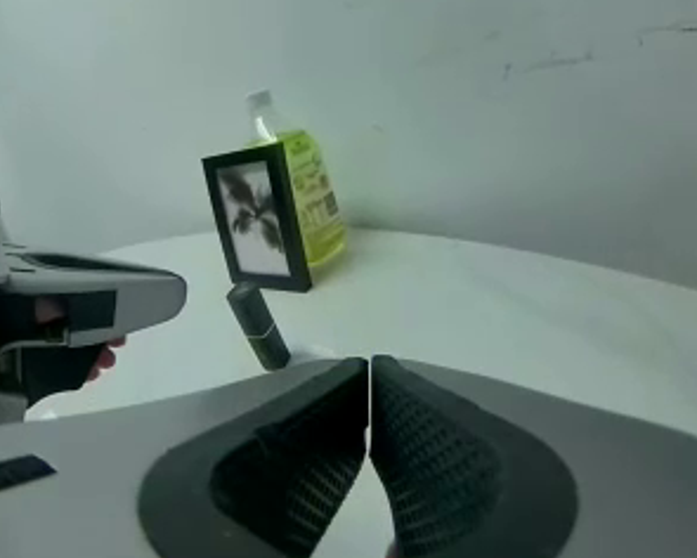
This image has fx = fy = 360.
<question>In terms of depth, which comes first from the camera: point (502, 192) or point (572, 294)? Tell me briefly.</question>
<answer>Point (572, 294) is closer.</answer>
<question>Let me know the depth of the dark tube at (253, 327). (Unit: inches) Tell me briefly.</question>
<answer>The depth is 10.5 in.</answer>
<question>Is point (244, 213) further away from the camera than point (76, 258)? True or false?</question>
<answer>True</answer>
